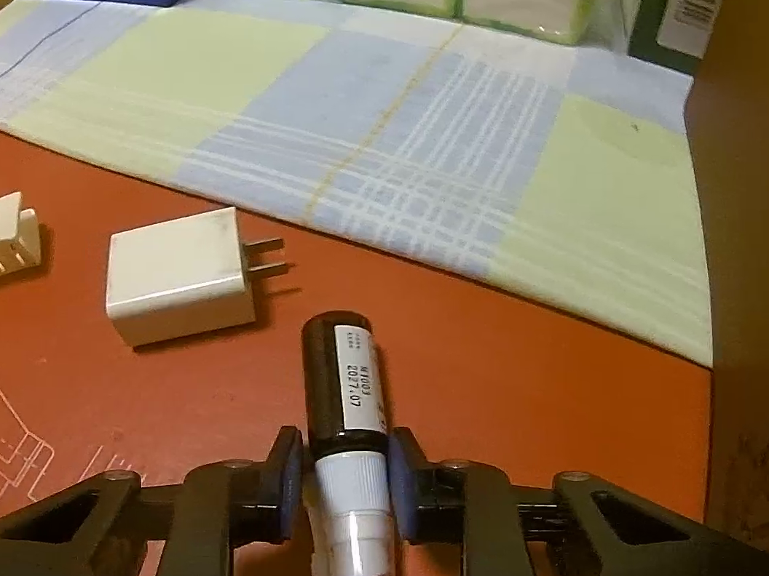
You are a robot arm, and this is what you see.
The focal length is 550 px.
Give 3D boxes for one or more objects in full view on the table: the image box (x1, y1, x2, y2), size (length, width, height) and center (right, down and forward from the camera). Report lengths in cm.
1. white power adapter: [106, 207, 288, 348]; [6.4, 3.9, 2.4]; [-6.8, -0.3, 19.2] cm

